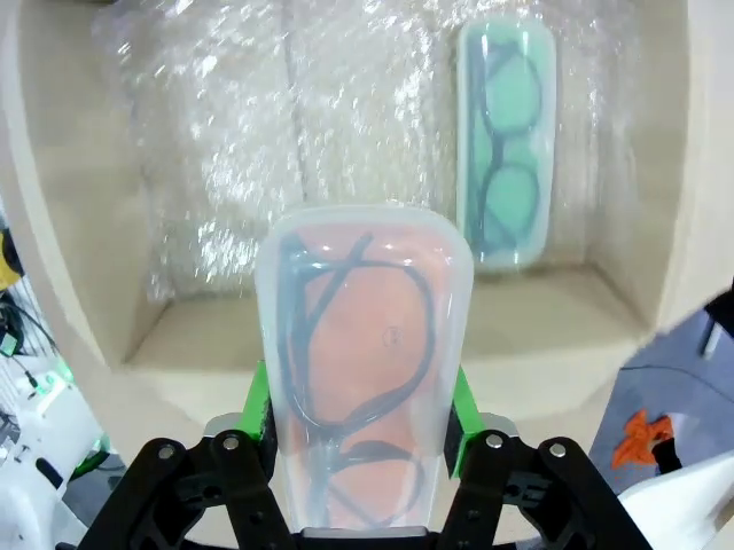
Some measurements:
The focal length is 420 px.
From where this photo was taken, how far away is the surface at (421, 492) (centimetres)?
Around 13 centimetres.
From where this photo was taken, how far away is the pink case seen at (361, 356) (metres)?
Around 0.12 metres.
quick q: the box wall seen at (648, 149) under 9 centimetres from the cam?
No.
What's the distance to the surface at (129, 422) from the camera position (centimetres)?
Around 42 centimetres.
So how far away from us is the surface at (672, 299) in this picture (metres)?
Around 0.21 metres.
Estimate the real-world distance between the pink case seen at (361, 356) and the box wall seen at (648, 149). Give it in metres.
Around 0.22 metres.
